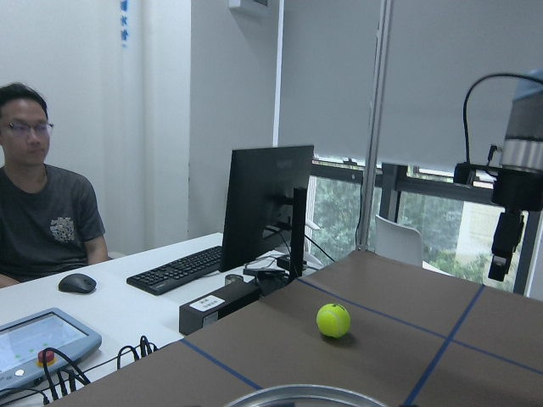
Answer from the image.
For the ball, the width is 6.6 centimeters.
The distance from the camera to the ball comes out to 78.7 centimeters.
